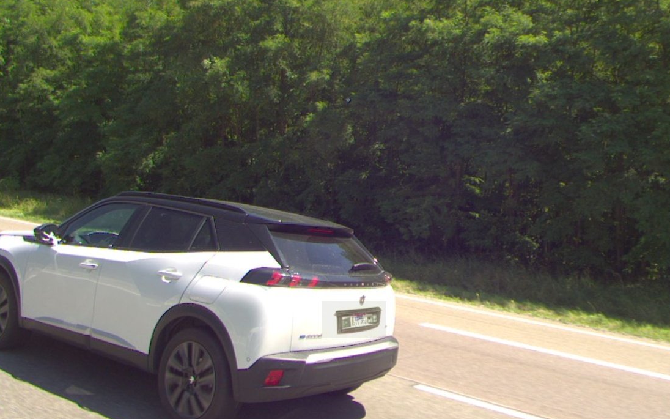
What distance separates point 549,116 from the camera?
708 inches

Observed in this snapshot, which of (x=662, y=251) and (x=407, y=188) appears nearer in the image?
(x=662, y=251)

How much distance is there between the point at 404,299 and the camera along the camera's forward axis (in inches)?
134

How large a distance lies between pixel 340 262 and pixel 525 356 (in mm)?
5610

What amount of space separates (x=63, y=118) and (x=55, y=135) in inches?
125

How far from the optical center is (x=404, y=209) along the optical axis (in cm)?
2212

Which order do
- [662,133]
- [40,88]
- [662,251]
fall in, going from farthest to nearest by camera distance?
[40,88] → [662,251] → [662,133]

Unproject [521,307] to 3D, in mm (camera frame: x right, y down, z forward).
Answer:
(4924, 2481, 15391)

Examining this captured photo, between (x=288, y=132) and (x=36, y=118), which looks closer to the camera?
(x=288, y=132)

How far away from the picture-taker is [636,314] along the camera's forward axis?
15329mm

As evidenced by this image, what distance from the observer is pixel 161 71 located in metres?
32.5

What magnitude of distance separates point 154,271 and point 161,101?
27.0 m

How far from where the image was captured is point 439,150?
2174 centimetres

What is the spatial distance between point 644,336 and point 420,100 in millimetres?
11246

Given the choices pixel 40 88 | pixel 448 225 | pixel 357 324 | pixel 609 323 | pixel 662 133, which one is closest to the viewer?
pixel 357 324

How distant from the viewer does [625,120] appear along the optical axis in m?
17.0

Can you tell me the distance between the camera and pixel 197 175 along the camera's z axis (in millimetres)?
29685

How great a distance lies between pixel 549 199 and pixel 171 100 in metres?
19.2

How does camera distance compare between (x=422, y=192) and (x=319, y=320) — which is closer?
(x=319, y=320)

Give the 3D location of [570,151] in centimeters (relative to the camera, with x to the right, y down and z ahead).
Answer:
(788, -186, 1951)

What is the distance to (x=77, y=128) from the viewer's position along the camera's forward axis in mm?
37442

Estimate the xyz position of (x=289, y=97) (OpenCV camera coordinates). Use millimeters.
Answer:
(-1985, -4828, 27742)

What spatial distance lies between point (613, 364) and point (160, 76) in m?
28.1
